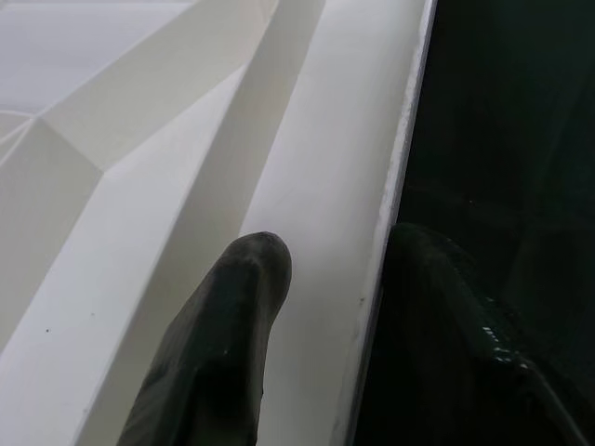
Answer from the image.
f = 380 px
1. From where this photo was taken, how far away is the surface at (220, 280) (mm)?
Maybe 69 millimetres.
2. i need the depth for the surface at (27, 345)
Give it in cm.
Depth: 14.7 centimetres.
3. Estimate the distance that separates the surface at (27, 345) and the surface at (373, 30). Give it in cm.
My estimate is 20.6 centimetres.
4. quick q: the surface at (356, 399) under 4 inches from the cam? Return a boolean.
true
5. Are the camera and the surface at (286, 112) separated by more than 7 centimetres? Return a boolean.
true
